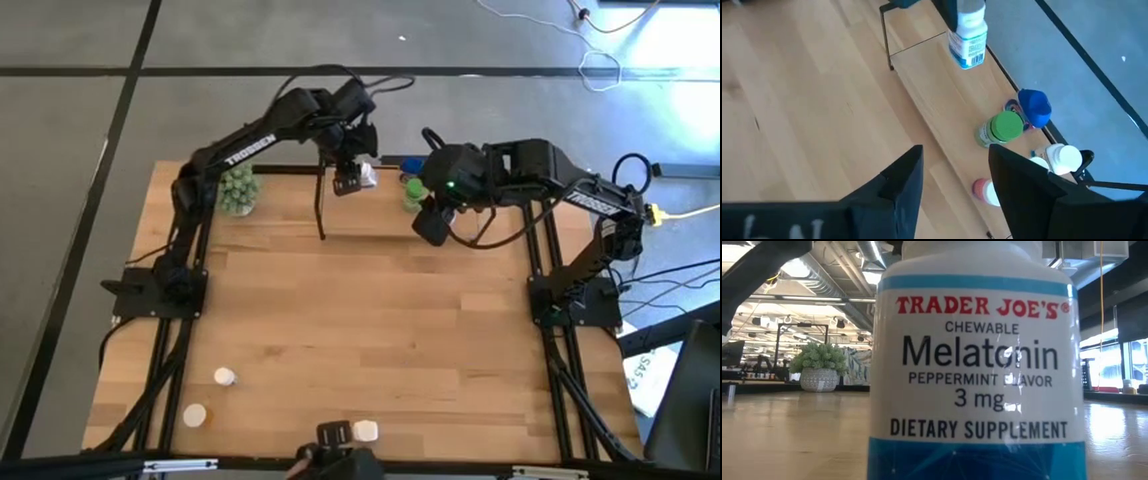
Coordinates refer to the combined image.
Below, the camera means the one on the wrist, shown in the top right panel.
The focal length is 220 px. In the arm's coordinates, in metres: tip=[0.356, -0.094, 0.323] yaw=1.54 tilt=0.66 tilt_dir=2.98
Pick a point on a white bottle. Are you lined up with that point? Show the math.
White bottle: at (1063, 158)
Spot straight below the gripper: (922, 176)
Offset right in the picture ≈ 0.214 m
Offset up in the picture ≈ 0.024 m
Picture right, in the arm's axes = (cos(yaw), sin(yaw)) = (cos(1.54), sin(1.54)) = (0.031, 1.000)
Picture up, in the arm's axes = (-sin(yaw), cos(yaw)) = (-1.000, 0.031)
Move = offset right * picture right + offset up * picture up = 0.214 * (0.031, 1.000) + 0.024 * (-1.000, 0.031) = (-0.017, 0.215) m
Target = tip + move = (0.356, -0.094) + (-0.017, 0.215) = (0.339, 0.121) m
Distance to move = sqrt((-0.017)^2 + 0.215^2) = 0.216 m
Lined up (within 0.02 m)? 0.216 >= 0.02, so no
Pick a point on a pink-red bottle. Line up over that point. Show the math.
Pink-red bottle: at (984, 191)
Spot straight below the gripper: (922, 176)
Offset right in the picture ≈ 0.094 m
Offset up in the picture ≈ -0.026 m
Picture right, in the arm's axes = (cos(yaw), sin(yaw)) = (cos(1.54), sin(1.54)) = (0.031, 1.000)
Picture up, in the arm's axes = (-sin(yaw), cos(yaw)) = (-1.000, 0.031)
Move = offset right * picture right + offset up * picture up = 0.094 * (0.031, 1.000) + (-0.026) * (-1.000, 0.031) = (0.029, 0.093) m
Target = tip + move = (0.356, -0.094) + (0.029, 0.093) = (0.385, -0.001) m
Distance to move = sqrt(0.029^2 + 0.093^2) = 0.097 m
Lined up already (within 0.02 m)? 0.097 >= 0.02, so no
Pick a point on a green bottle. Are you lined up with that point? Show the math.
Green bottle: at (1005, 127)
Spot straight below the gripper: (922, 176)
Offset right in the picture ≈ 0.118 m
Offset up in the picture ≈ 0.068 m
Picture right, in the arm's axes = (cos(yaw), sin(yaw)) = (cos(1.54), sin(1.54)) = (0.031, 1.000)
Picture up, in the arm's axes = (-sin(yaw), cos(yaw)) = (-1.000, 0.031)
Move = offset right * picture right + offset up * picture up = 0.118 * (0.031, 1.000) + 0.068 * (-1.000, 0.031) = (-0.064, 0.120) m
Target = tip + move = (0.356, -0.094) + (-0.064, 0.120) = (0.292, 0.026) m
Distance to move = sqrt((-0.064)^2 + 0.120^2) = 0.136 m
Lined up (within 0.02 m)? 0.136 >= 0.02, so no
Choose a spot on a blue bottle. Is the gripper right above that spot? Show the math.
Blue bottle: at (1034, 105)
Spot straight below the gripper: (922, 176)
Offset right in the picture ≈ 0.173 m
Offset up in the picture ≈ 0.107 m
Picture right, in the arm's axes = (cos(yaw), sin(yaw)) = (cos(1.54), sin(1.54)) = (0.031, 1.000)
Picture up, in the arm's axes = (-sin(yaw), cos(yaw)) = (-1.000, 0.031)
Move = offset right * picture right + offset up * picture up = 0.173 * (0.031, 1.000) + 0.107 * (-1.000, 0.031) = (-0.102, 0.176) m
Target = tip + move = (0.356, -0.094) + (-0.102, 0.176) = (0.254, 0.082) m
Distance to move = sqrt((-0.102)^2 + 0.176^2) = 0.203 m
Lined up (within 0.02 m)? 0.203 >= 0.02, so no
